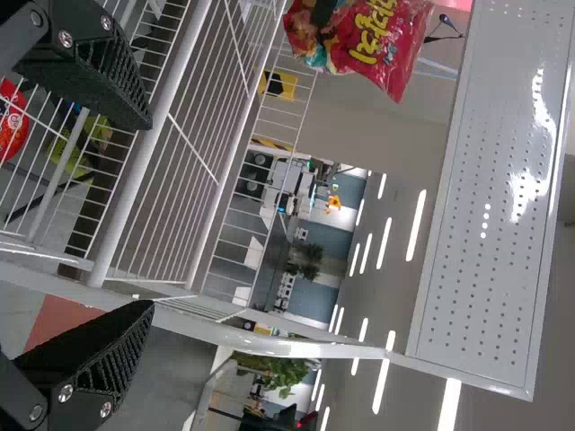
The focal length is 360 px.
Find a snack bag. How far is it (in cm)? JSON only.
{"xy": [375, 42], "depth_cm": 49.8}
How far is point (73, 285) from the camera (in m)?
0.292
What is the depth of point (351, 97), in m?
1.730
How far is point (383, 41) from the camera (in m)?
0.499
